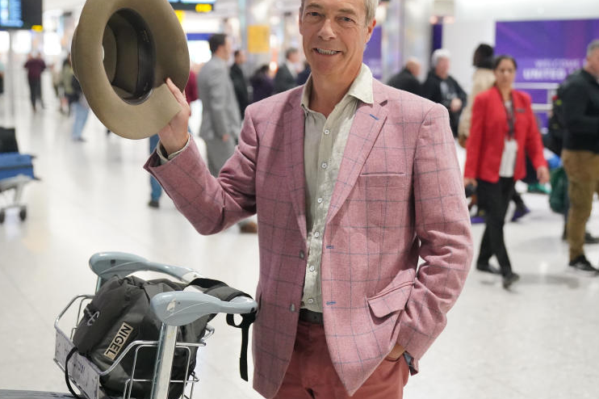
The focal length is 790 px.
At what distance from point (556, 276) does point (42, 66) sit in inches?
866

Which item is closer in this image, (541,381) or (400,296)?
(400,296)

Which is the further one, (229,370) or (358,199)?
(229,370)

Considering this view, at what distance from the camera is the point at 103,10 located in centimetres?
161

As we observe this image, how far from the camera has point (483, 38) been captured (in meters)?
16.5

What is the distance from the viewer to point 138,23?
1745mm

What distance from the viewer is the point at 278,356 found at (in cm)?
184

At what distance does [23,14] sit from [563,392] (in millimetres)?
12944

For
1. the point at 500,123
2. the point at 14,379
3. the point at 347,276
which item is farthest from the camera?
the point at 500,123

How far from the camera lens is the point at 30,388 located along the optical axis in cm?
374

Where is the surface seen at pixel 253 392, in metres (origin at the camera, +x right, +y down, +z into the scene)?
(-0.22, 0.91, 3.78)

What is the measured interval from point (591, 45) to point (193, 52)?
36.9 metres

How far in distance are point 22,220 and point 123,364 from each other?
250 inches

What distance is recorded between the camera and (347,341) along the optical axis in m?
1.76

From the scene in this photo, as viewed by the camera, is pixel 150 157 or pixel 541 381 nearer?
pixel 150 157

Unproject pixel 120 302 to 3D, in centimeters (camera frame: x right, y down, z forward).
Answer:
(-44, 25, 196)

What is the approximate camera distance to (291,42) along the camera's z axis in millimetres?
36831

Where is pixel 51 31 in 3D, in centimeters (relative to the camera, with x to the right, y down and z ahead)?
(-1227, -829, 3934)

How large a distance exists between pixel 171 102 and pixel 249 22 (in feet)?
65.7

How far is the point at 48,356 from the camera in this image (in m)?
4.17

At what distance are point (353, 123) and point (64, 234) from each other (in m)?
5.84

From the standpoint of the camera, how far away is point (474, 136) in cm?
568

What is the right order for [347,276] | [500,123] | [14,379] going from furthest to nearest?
[500,123] → [14,379] → [347,276]
